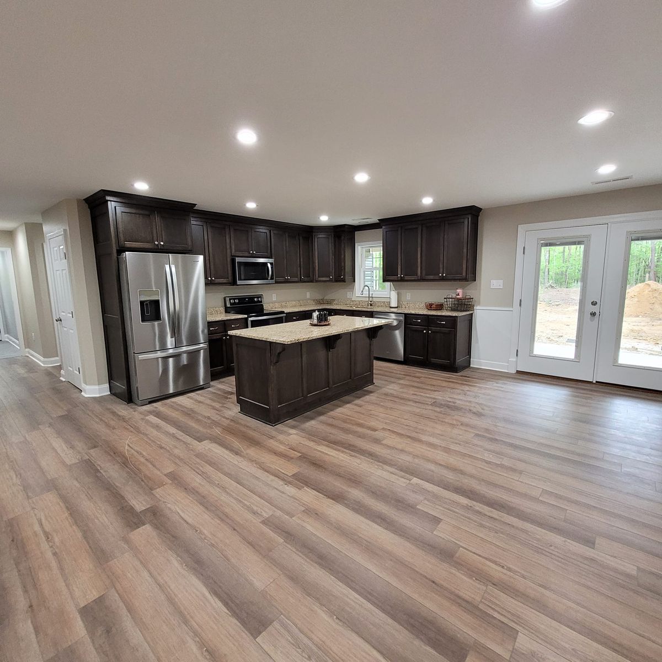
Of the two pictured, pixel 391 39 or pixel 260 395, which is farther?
pixel 260 395

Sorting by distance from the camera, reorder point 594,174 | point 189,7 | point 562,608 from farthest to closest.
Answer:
point 594,174 → point 562,608 → point 189,7

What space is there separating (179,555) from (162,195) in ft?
12.4

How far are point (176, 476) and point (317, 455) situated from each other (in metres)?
1.10

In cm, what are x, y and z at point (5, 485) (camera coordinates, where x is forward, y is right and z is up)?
(254, -244, -115)

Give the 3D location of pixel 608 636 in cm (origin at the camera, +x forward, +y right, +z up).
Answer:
(141, 115, -127)

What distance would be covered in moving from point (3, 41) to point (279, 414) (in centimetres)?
306

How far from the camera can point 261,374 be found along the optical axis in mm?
3496

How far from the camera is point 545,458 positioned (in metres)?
2.77

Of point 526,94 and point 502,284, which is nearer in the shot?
point 526,94

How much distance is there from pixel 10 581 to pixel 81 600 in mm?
464

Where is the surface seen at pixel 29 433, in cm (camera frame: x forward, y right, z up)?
(339, -301, -102)

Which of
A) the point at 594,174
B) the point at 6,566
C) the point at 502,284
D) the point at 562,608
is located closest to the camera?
the point at 562,608

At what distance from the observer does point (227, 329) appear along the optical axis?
17.1ft

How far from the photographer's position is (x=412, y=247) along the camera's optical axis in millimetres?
5777

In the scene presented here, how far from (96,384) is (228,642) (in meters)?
4.14

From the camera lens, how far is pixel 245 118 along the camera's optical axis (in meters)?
2.18

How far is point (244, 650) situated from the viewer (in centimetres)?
137

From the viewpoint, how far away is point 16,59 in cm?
156

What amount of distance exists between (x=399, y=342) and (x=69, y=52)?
510cm

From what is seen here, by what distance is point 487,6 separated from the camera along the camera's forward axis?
1312 mm

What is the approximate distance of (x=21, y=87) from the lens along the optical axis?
177cm

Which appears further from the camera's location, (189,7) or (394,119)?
(394,119)
